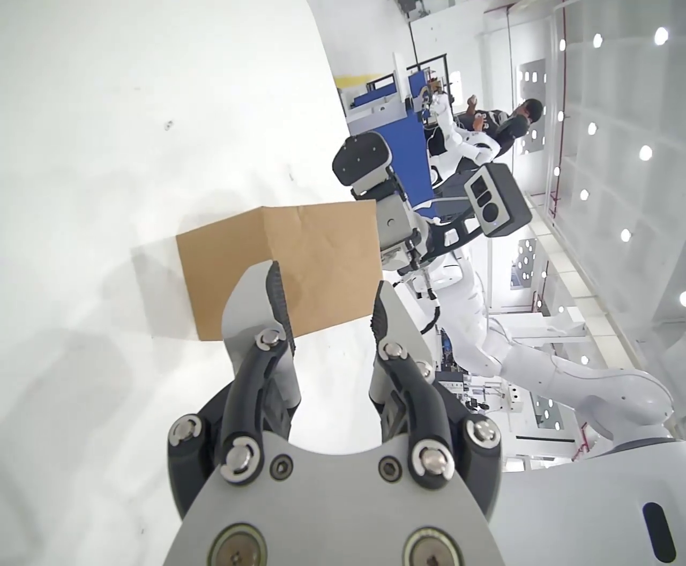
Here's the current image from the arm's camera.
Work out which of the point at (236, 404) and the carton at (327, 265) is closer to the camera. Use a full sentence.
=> For the point at (236, 404) versus the carton at (327, 265), closer to the camera is the point at (236, 404).
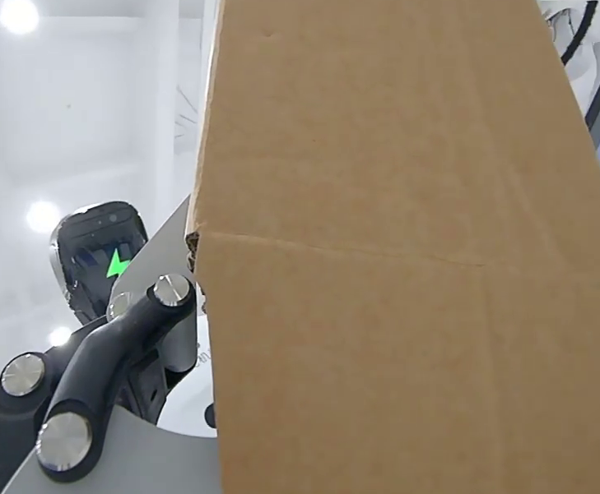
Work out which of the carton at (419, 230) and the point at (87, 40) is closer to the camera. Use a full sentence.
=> For the carton at (419, 230) versus the point at (87, 40), closer to the camera is the carton at (419, 230).
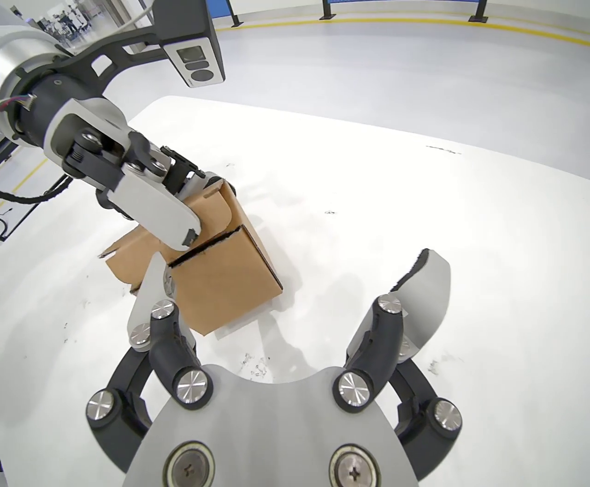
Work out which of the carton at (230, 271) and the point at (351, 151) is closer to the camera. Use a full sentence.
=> For the carton at (230, 271) versus the point at (351, 151), closer to the camera is the carton at (230, 271).
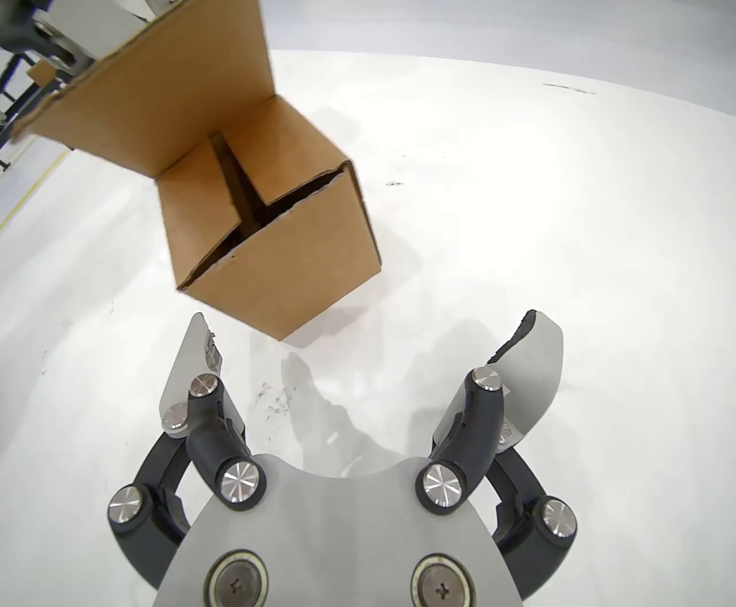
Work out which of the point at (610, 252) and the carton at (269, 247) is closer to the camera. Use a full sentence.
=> For the point at (610, 252) versus the carton at (269, 247), closer to the camera is the carton at (269, 247).
